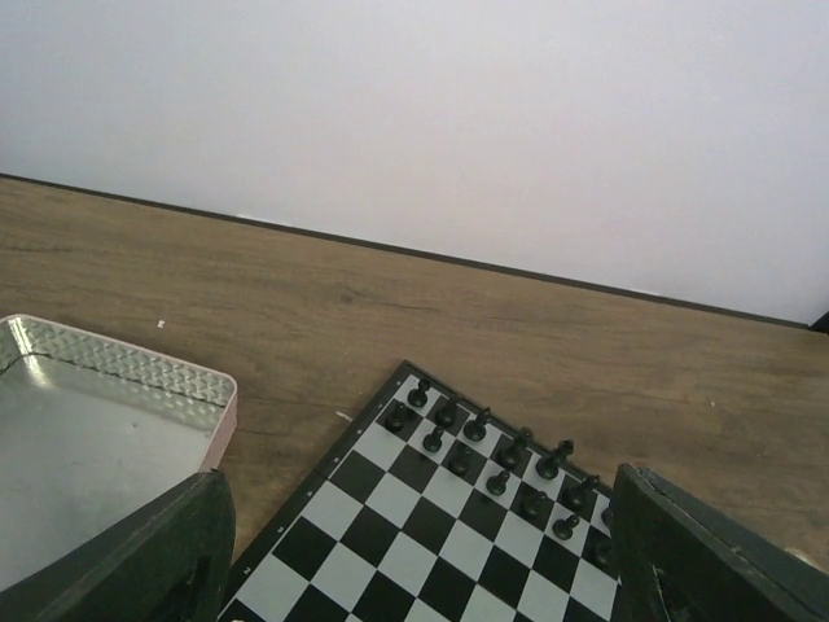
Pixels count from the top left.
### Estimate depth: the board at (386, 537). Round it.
Approx. 35 centimeters

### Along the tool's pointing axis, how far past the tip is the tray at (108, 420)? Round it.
Approx. 23 centimeters

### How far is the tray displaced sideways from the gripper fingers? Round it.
23 centimeters to the left

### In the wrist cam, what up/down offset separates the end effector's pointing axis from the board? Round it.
22 centimeters down

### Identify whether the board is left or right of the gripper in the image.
Left

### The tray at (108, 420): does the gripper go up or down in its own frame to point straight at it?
Down

